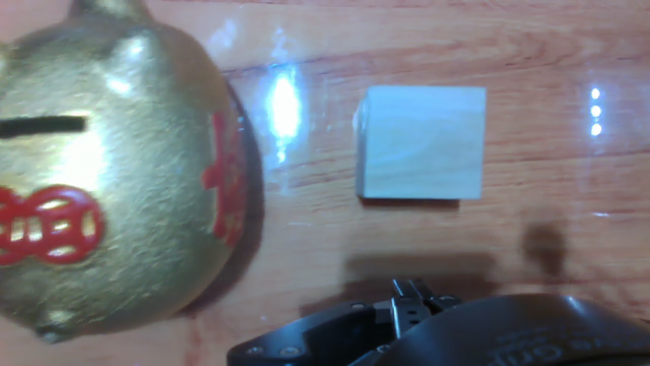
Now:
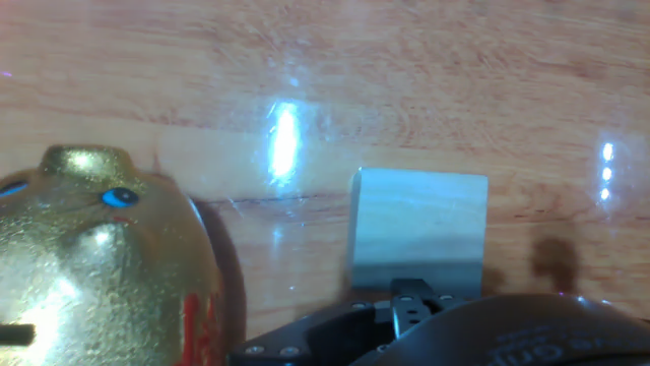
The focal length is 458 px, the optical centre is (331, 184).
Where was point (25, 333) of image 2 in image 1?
[78, 123]
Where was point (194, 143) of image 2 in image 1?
[201, 18]
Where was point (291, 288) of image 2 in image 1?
[303, 146]
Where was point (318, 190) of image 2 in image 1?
[320, 54]
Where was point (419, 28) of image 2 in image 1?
out of view
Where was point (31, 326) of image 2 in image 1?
[83, 118]
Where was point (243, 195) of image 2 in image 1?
[251, 64]
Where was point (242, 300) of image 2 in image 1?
[259, 160]
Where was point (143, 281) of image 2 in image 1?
[175, 88]
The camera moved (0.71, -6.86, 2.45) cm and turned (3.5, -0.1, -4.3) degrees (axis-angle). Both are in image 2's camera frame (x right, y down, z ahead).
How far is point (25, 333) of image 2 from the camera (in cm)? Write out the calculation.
Match in image 1: (78, 123)
Lens distortion: small
Corrected for the turn = (78, 123) rotated by (-3.5, 0.1, 4.3) degrees = (85, 133)
Disparity in y = 133 - 333 = -200 px
Pixels from centre = 133 - 184 = -51 px
Depth = (focal length * move down - pixels from centre * move ahead) / disparity = (458 * (-6.86) - (-51) * 2.45) / (-200) = (-3141.88 - (-124.95)) / (-200) = -3016.93 / (-200) = 15.1 cm
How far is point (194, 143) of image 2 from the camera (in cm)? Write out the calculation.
Match in image 1: (201, 18)
Lens distortion: small
Corrected for the turn = (201, 18) rotated by (-3.5, 0.1, 4.3) degrees = (216, 40)
Disparity in y = 40 - 143 = -103 px
Pixels from centre = 40 - 184 = -144 px
Depth = (focal length * move down - pixels from centre * move ahead) / disparity = (458 * (-6.86) - (-144) * 2.45) / (-103) = (-3141.88 - (-352.8)) / (-103) = -2789.08 / (-103) = 27.1 cm
